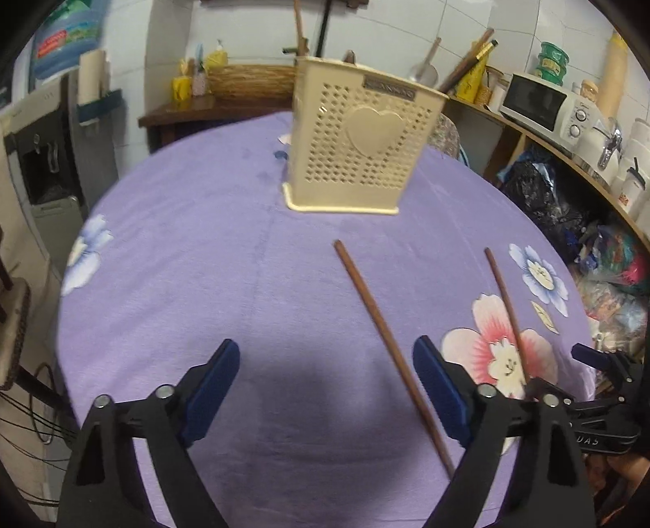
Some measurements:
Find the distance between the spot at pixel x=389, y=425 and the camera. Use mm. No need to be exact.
126 mm.
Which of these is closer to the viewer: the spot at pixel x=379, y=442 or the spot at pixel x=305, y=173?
The spot at pixel x=379, y=442 is nearer.
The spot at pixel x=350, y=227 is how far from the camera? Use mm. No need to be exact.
It's 256 mm away.
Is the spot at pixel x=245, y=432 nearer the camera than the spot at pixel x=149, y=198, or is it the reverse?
That would be the spot at pixel x=245, y=432.
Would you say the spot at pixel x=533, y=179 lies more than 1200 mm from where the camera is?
no
